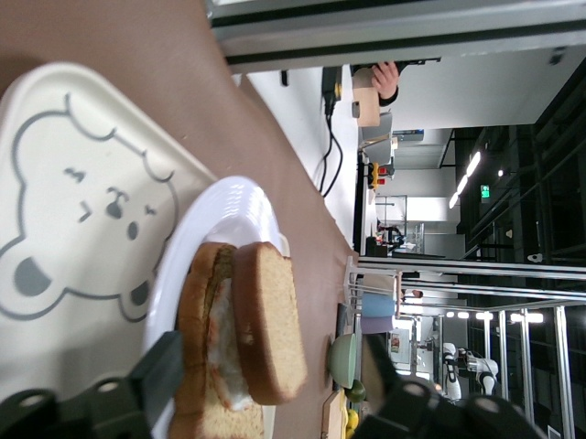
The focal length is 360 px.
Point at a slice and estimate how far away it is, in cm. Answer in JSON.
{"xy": [269, 342], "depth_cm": 20.6}
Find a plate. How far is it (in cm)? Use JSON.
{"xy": [233, 212], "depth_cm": 27.1}
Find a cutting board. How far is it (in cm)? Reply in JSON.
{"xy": [334, 407], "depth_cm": 89.4}
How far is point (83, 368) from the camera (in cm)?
17.5
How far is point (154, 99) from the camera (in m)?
0.223
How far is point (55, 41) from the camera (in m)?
0.159
